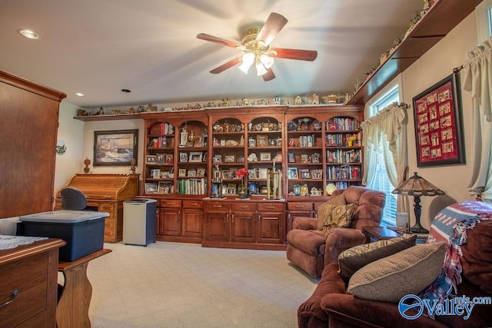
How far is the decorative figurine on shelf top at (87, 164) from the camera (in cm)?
496.5
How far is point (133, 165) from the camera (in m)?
4.766
